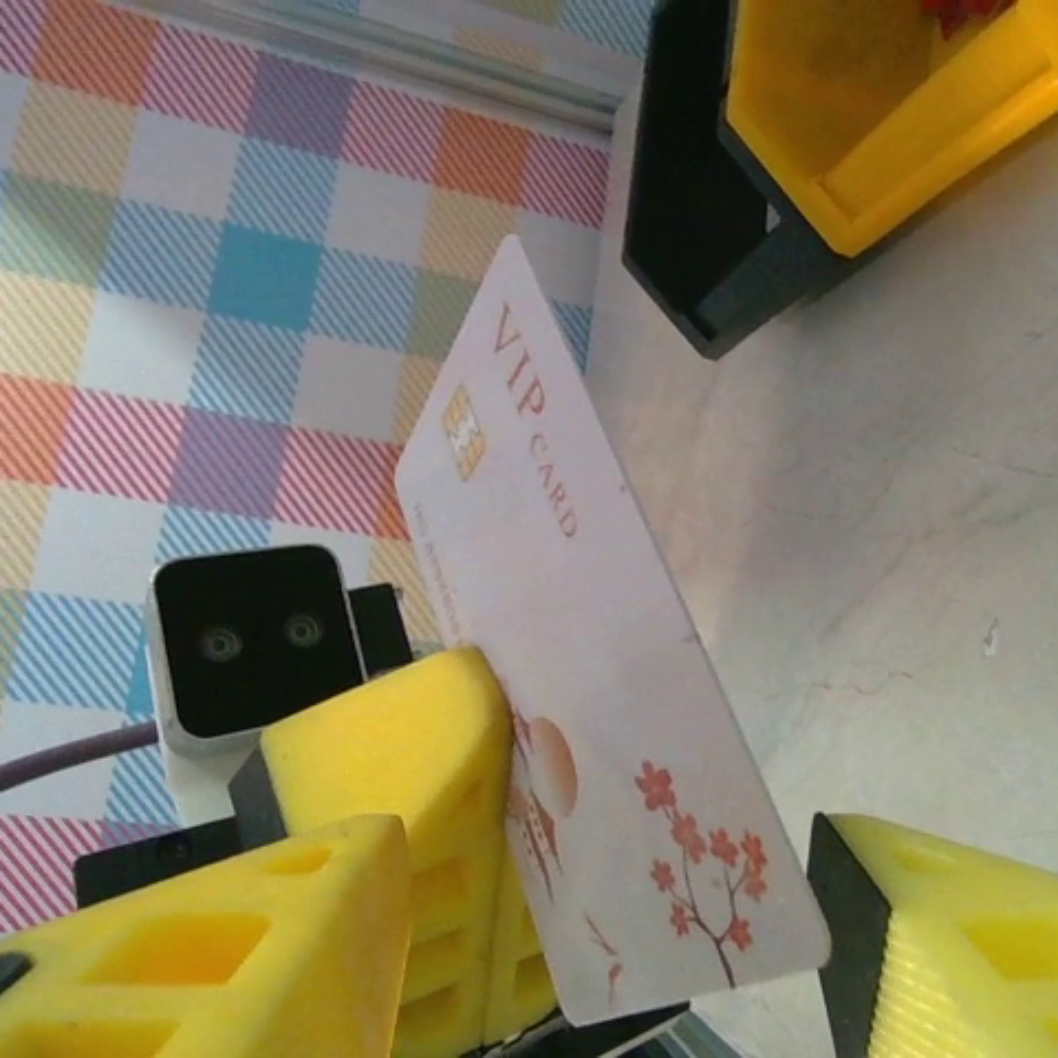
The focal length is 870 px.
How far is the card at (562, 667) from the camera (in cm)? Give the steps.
Real size ~ 8.5 cm
Opposite edges: (437, 382), (706, 993)
Size in pixels = sqrt((706 - 437)**2 + (993 - 382)**2) = 668 px
Depth = focal length * real size / size in pixels = 870 * 8.5 / 668 = 11.1 cm
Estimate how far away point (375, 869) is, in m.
0.08
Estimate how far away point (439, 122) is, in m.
0.85
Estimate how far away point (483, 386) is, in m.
0.11
